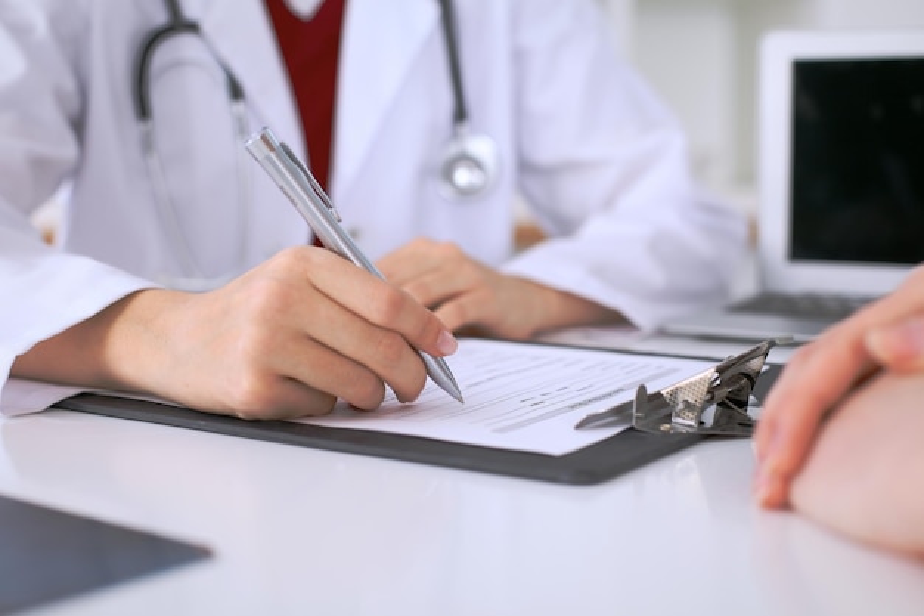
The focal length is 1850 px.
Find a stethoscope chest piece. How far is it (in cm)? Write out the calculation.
Pixel: (468, 166)
Opposite edges: (455, 200), (480, 135)
Size in the image = sqrt((480 - 455)**2 + (200 - 135)**2) = 70 px
Physical size ~ 4.7 cm
Distance from the camera = focal length * physical size / size in the image = 1850 * 4.7 / 70 = 124.2 cm
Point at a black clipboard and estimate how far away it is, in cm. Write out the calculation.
Pixel: (422, 448)
Opposite edges: (56, 406), (759, 395)
Size in the image = sqrt((759 - 56)**2 + (406 - 395)**2) = 703 px
Physical size ~ 25.3 cm
Distance from the camera = focal length * physical size / size in the image = 1850 * 25.3 / 703 = 66.6 cm
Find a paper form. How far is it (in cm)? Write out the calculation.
Pixel: (520, 398)
Opposite edges: (298, 421), (712, 365)
Size in the image = sqrt((712 - 298)**2 + (421 - 365)**2) = 418 px
Physical size ~ 17.1 cm
Distance from the camera = focal length * physical size / size in the image = 1850 * 17.1 / 418 = 75.7 cm
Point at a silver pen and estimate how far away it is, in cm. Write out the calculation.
Pixel: (326, 223)
Opposite edges: (259, 135), (462, 401)
Size in the image = sqrt((462 - 259)**2 + (401 - 135)**2) = 335 px
Physical size ~ 13.2 cm
Distance from the camera = focal length * physical size / size in the image = 1850 * 13.2 / 335 = 72.9 cm
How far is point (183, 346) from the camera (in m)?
0.757
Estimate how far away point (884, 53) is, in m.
1.077
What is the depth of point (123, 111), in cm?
116.4
